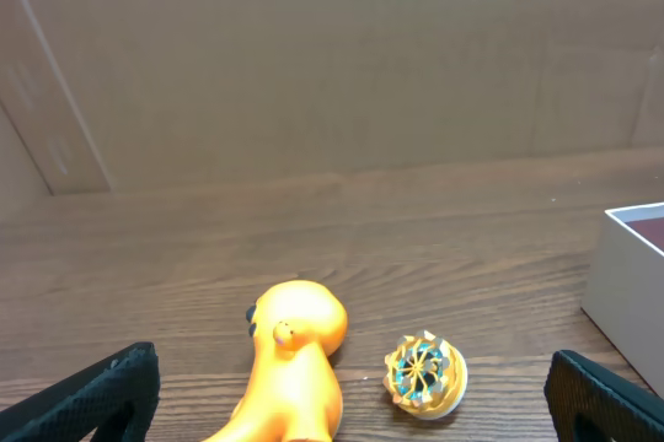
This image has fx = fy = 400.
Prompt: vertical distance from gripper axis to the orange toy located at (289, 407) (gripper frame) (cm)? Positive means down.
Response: 10.4

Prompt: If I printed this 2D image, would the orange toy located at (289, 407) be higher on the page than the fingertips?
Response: no

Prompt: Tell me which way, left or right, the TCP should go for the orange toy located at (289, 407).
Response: left

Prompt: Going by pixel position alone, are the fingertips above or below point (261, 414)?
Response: above

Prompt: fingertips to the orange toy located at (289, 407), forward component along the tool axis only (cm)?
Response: 7.2

